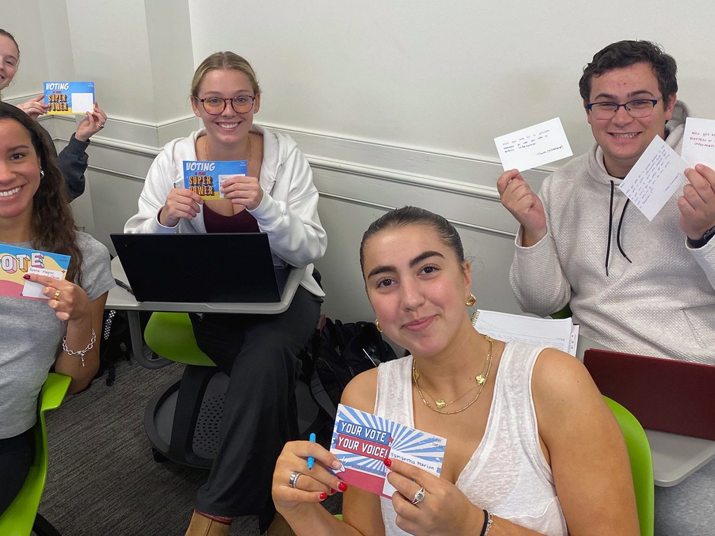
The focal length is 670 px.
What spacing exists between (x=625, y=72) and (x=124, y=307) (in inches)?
66.6

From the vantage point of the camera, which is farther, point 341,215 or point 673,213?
point 341,215

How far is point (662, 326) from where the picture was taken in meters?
2.04

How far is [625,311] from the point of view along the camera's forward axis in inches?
82.4

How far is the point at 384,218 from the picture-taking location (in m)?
1.50

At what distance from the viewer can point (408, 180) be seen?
289 centimetres

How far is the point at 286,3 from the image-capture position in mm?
2988

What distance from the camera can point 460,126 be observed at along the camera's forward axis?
8.89ft

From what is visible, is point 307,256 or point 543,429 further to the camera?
point 307,256

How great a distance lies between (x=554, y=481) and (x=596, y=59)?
4.32 ft

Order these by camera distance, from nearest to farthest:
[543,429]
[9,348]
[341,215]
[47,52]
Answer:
[543,429], [9,348], [341,215], [47,52]

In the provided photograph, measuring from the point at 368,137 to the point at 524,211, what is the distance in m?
1.08

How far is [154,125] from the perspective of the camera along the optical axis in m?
3.34

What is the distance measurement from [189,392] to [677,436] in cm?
186

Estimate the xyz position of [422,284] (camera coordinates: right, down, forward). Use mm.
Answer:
(136, 36, 1412)

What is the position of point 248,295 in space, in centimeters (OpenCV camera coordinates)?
(-36, 9, 218)

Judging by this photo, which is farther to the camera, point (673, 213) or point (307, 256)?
point (307, 256)

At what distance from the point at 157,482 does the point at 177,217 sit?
3.58ft

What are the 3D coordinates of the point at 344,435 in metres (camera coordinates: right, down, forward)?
(-0.02, 0.31, 1.22)

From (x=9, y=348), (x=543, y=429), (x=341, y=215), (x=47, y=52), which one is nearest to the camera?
(x=543, y=429)

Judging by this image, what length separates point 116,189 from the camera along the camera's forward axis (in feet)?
12.1

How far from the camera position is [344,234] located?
3.22 m

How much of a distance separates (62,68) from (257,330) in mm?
2459
